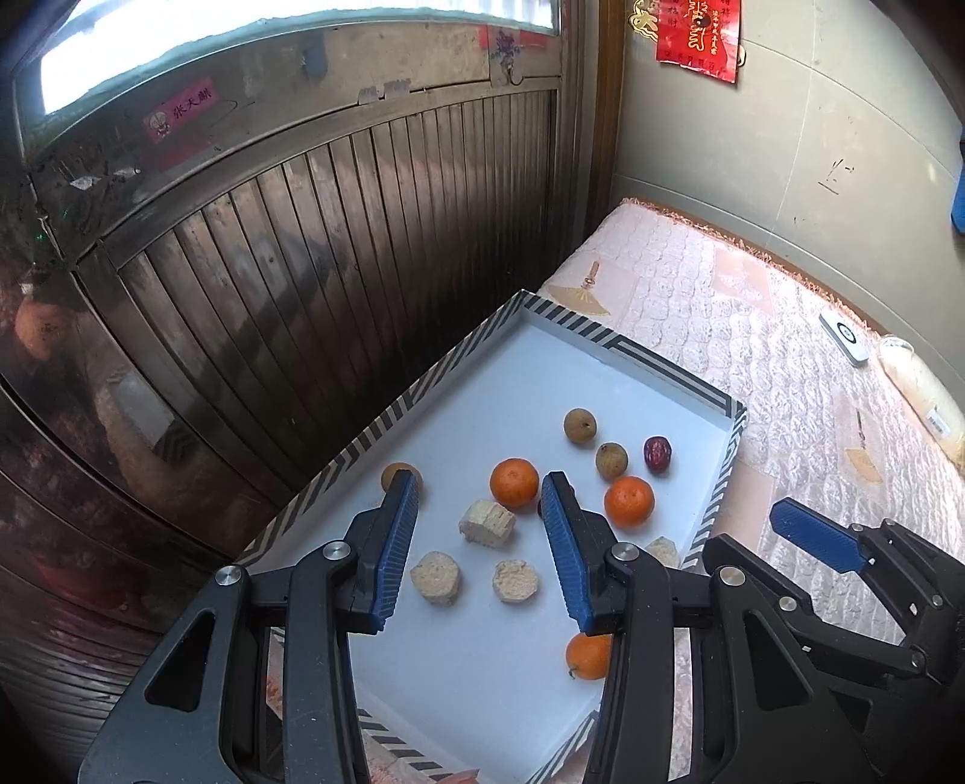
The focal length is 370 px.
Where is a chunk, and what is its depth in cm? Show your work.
Pixel: (487, 523)
Edge pixels: (462, 516), (512, 529)
Apparent size = sqrt((512 - 462)^2 + (529 - 516)^2) = 52 px
Physical size ≈ 3.1 cm
Depth = focal length * physical size / apparent size = 370 * 3.1 / 52 = 22.1 cm
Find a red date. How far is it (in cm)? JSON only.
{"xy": [658, 450], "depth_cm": 24.2}
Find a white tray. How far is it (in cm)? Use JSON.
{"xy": [470, 681], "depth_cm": 17.2}
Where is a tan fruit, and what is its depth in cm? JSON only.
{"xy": [611, 456], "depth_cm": 23.8}
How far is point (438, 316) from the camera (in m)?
0.46
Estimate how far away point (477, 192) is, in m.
0.41
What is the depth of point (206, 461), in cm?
22.8
